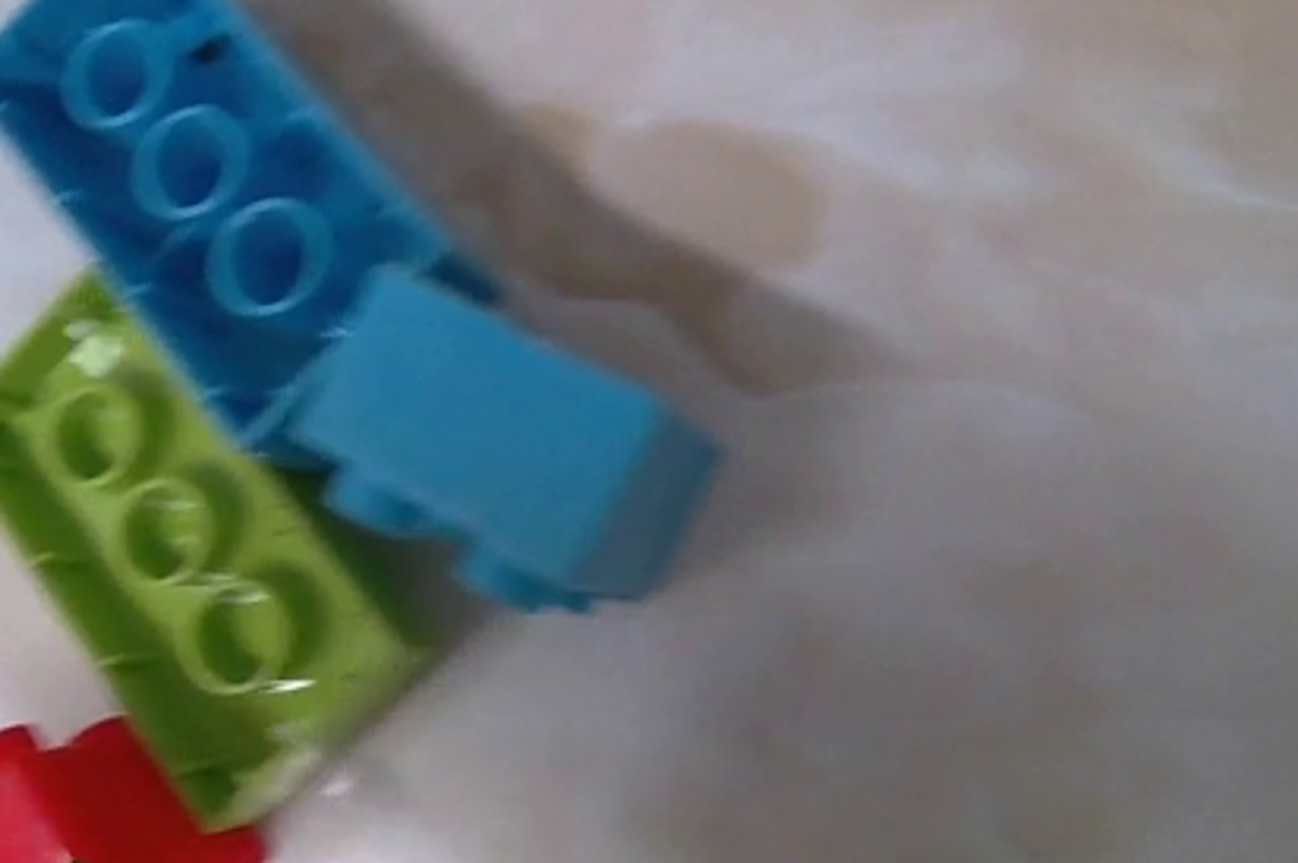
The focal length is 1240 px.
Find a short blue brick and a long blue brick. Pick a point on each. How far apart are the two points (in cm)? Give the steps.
Short blue brick: at (511, 464), depth ≈ 11.3 cm
Long blue brick: at (215, 212), depth ≈ 13.8 cm
Difference across the image ≈ 4.5 cm
Depth difference = 13.8 - 11.3 = 2.5 cm
Straight-line distance = √(difference across the image² + depth difference²) = √(4.5² + 2.5²) = 5.1 cm
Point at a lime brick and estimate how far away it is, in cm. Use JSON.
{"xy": [196, 543], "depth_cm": 14.4}
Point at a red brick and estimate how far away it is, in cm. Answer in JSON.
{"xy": [70, 826], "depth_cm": 12.7}
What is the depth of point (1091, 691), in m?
0.12
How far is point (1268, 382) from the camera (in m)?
0.12
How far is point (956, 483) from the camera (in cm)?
13.2
